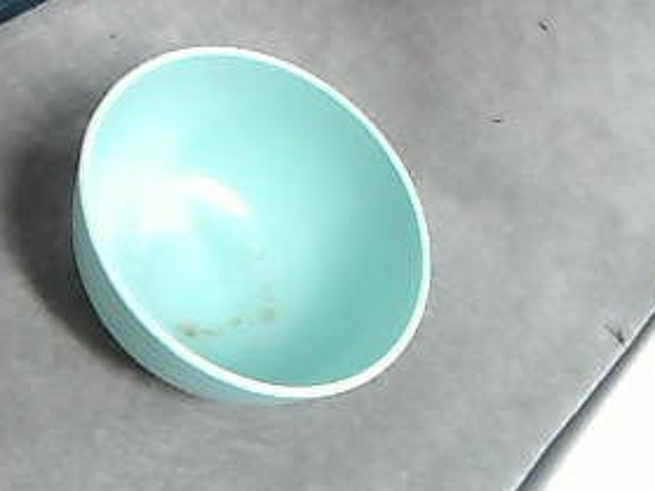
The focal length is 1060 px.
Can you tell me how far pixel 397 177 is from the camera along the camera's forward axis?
14.78 inches

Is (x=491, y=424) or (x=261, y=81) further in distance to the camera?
(x=491, y=424)

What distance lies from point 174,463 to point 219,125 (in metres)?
0.119

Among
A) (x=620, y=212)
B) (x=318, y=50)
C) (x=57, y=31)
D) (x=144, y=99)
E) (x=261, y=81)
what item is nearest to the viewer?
(x=144, y=99)

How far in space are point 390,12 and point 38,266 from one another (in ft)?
0.717

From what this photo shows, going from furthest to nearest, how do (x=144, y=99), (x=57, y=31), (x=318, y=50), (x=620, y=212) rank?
(x=620, y=212), (x=318, y=50), (x=57, y=31), (x=144, y=99)

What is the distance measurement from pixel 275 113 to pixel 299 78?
16 millimetres

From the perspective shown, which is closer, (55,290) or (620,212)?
(55,290)

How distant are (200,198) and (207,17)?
0.283ft

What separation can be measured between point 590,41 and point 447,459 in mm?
252

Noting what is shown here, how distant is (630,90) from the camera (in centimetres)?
54.8

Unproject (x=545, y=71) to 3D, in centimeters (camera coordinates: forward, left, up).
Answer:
(52.2, -10.2, 8.2)

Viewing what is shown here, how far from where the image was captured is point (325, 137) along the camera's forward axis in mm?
380

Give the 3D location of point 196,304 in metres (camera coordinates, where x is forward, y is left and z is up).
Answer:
(0.368, 0.046, -0.020)

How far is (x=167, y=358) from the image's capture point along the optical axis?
1.036 feet

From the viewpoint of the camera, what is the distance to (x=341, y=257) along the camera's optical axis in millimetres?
381

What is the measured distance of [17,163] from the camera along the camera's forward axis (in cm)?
35.9

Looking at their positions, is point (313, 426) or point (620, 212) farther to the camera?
point (620, 212)

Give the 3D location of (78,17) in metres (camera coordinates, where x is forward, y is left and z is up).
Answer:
(0.399, 0.094, 0.086)

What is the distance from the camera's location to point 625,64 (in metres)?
0.555

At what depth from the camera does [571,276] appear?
0.468m

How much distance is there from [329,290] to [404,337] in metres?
0.046

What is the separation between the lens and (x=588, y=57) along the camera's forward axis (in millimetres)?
544
